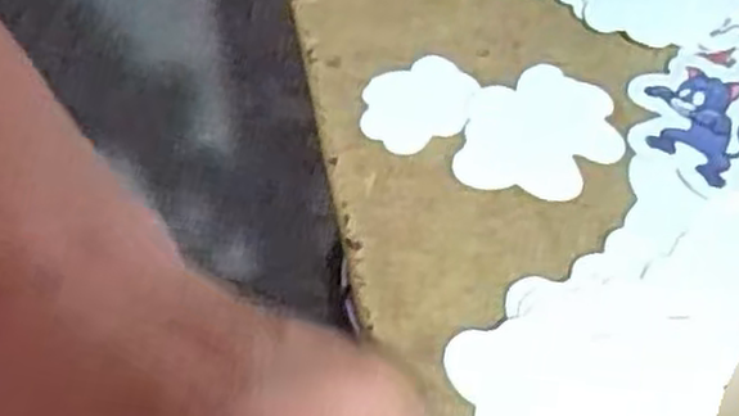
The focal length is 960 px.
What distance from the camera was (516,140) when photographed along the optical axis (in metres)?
0.33

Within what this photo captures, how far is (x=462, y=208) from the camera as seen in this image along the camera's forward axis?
1.051 feet

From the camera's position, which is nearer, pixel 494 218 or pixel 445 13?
pixel 494 218

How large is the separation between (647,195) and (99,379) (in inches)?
8.01

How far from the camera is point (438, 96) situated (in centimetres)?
34.5

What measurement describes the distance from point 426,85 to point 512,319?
0.326 feet

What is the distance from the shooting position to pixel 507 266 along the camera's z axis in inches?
12.04

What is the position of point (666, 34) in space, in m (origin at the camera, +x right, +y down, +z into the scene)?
(0.114, -0.067, 0.356)

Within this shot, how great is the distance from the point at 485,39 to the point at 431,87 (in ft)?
0.11

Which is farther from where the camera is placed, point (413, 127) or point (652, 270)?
point (413, 127)

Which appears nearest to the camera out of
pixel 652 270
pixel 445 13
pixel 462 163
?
pixel 652 270

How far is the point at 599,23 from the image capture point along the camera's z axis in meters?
0.36

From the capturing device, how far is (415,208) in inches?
12.63

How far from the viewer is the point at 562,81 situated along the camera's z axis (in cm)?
34.9

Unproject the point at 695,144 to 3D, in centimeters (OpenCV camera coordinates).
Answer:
(11.5, -2.2, 32.9)

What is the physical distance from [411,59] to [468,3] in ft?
0.12

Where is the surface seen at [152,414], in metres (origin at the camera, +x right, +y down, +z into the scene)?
(-0.035, 0.034, 0.170)

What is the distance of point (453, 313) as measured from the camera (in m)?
0.30

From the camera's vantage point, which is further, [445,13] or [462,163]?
[445,13]

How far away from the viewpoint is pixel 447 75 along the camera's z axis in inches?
13.85

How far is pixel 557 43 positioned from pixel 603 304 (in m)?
0.11

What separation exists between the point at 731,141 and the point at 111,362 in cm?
23.4

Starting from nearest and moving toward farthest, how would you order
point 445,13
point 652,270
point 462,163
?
1. point 652,270
2. point 462,163
3. point 445,13
